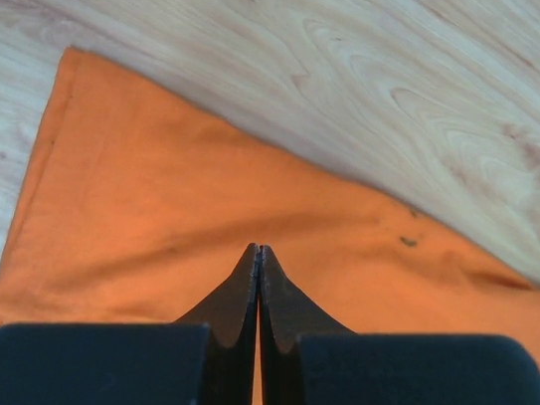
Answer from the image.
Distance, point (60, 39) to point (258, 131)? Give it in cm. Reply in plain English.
The vector from point (60, 39) to point (258, 131) has a length of 10.1 centimetres.
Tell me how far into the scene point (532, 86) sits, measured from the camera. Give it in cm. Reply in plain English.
Measured from the camera, point (532, 86) is 24.1 centimetres away.
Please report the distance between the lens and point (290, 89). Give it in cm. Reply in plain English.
The camera sees point (290, 89) at a depth of 20.4 centimetres.
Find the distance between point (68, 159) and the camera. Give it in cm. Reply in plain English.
The range from the camera to point (68, 159) is 18.6 centimetres.
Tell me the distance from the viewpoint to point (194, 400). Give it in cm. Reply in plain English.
From the lens, point (194, 400) is about 3.0 centimetres away.
